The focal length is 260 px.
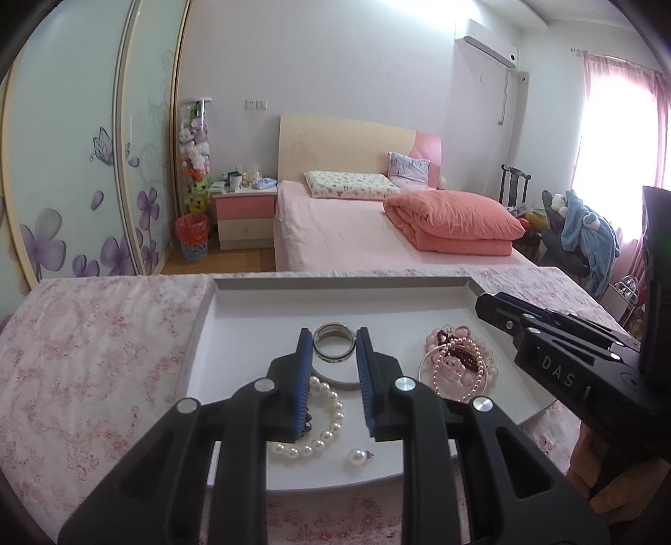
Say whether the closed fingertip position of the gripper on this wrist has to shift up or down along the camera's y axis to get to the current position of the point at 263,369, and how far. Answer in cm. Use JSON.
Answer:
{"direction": "down", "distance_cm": 4.9}

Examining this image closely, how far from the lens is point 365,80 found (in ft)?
5.615

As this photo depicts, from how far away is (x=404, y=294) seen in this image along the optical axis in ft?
1.001

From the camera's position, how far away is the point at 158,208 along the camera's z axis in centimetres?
148.5

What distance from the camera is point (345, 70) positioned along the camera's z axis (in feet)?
5.358

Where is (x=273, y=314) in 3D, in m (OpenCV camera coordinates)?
(-0.064, 0.043, 0.266)

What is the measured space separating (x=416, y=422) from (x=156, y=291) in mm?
333

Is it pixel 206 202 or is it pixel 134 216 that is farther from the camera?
pixel 206 202

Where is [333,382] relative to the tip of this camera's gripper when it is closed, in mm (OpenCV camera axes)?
(0, 54, 65)

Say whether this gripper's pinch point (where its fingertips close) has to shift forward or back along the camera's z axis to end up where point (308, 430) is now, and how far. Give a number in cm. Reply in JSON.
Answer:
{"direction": "forward", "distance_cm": 3.1}

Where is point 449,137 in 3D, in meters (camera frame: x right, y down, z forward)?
(1.156, -1.360, 2.137)

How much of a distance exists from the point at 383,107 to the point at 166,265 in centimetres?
217.6

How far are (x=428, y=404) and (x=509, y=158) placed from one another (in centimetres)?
340.9

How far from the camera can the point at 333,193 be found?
5.505 ft

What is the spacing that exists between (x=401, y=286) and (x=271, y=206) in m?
1.636

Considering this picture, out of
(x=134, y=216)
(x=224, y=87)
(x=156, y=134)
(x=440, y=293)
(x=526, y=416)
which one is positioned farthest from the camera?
(x=224, y=87)

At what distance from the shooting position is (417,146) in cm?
205.2

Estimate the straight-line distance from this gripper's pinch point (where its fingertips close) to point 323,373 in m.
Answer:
0.096

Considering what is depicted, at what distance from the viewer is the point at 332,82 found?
1.678m

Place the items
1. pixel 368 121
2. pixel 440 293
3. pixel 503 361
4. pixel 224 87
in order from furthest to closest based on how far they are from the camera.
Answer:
pixel 368 121
pixel 224 87
pixel 440 293
pixel 503 361

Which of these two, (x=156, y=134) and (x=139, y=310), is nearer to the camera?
(x=139, y=310)

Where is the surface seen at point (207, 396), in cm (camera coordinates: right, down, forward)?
(-10.2, 9.9, 17.3)

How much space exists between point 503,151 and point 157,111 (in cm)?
344.2

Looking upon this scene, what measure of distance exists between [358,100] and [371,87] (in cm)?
17.9

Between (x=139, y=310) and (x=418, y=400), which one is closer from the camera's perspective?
(x=418, y=400)

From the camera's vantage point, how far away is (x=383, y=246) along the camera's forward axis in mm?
1185

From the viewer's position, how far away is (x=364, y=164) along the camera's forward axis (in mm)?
2042
